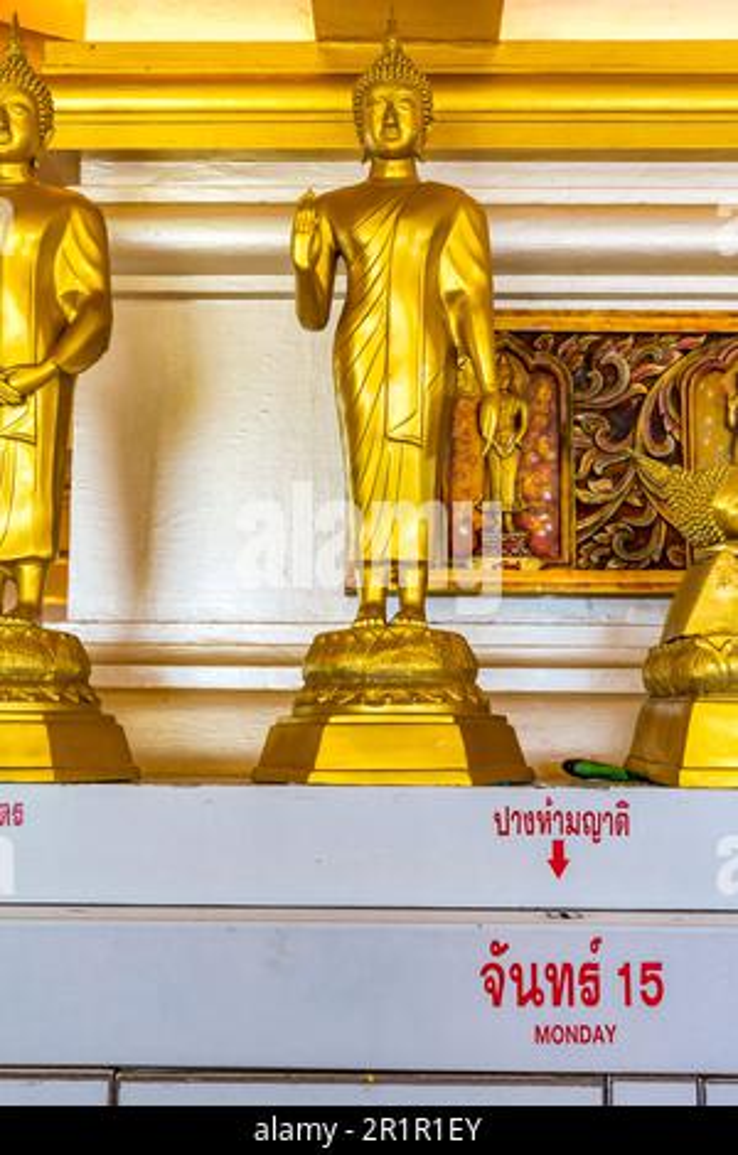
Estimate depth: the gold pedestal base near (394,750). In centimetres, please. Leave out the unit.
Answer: 263.2
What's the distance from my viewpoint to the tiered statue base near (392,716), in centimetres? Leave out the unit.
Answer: 265.0
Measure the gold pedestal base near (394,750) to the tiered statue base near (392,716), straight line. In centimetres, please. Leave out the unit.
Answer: 4.4
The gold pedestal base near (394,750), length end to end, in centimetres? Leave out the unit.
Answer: 30.8
